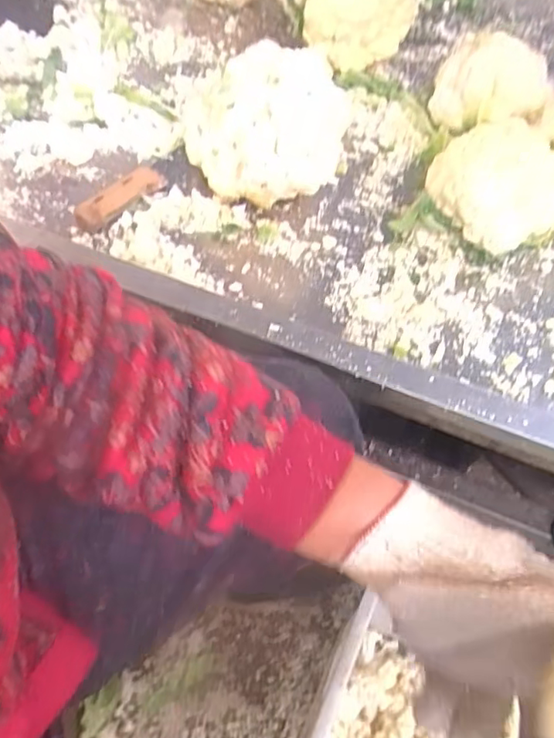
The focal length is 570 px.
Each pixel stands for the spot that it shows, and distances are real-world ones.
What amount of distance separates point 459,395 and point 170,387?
27.8 centimetres

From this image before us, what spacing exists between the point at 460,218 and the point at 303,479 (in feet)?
1.43

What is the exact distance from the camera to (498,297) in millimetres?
642

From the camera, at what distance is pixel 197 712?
28.49 inches

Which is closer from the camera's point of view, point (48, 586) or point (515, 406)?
point (48, 586)

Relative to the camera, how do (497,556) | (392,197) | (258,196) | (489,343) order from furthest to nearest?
(392,197), (258,196), (489,343), (497,556)

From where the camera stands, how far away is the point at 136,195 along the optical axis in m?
0.68

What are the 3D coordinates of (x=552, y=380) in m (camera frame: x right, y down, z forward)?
(0.283, 0.012, 0.570)

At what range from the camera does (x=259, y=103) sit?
62.4 cm

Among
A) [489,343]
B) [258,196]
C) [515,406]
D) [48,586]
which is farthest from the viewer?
[258,196]

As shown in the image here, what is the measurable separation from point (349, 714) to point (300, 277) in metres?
0.53

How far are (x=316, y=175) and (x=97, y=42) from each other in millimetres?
485

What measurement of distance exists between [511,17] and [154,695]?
1.30 m

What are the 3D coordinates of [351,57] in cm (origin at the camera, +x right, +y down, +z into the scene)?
(11.2, -46.3, 85.6)

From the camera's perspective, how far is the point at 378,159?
0.78m

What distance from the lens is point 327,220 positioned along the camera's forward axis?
70.2 centimetres

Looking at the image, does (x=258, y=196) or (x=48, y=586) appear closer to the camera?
(x=48, y=586)

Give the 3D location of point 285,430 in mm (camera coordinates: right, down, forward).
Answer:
(5, 35, 321)

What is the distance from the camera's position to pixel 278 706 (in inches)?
28.61

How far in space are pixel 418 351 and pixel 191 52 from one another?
0.61m

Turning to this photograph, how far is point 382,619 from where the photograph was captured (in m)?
0.73

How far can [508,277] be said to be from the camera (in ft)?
2.17

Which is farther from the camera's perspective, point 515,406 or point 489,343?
point 489,343
